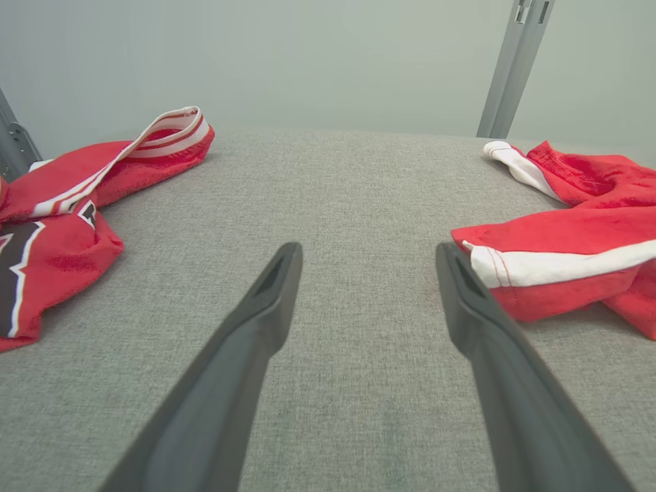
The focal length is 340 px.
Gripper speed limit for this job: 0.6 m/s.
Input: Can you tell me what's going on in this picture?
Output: A gripper with two grey fingers is held over a grey fabric-like surface, with crumpled red and white cloth items lying on the left and right.
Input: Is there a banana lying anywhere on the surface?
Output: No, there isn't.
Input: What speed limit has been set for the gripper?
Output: 0.6 m/s
Input: Need the camera-distance difference: pixel (96, 20) minus pixel (225, 447). Give it in m.
Output: 0.521m farther.
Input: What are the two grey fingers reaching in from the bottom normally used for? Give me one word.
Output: Gripping
Input: Which lies at a shorter distance from the camera: the jersey at (24, 231) or the point at (488, 264)?
Output: The point at (488, 264).
